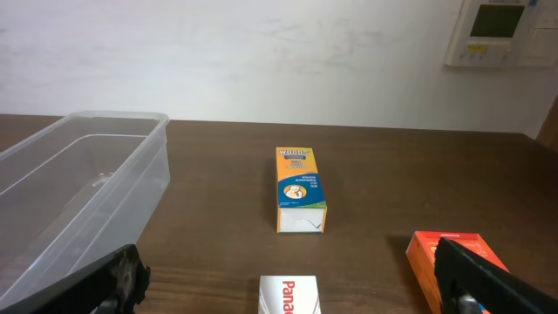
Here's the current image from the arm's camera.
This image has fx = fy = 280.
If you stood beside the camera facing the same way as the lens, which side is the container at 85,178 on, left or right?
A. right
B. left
B. left
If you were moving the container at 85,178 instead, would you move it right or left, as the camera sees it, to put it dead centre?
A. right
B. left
A. right
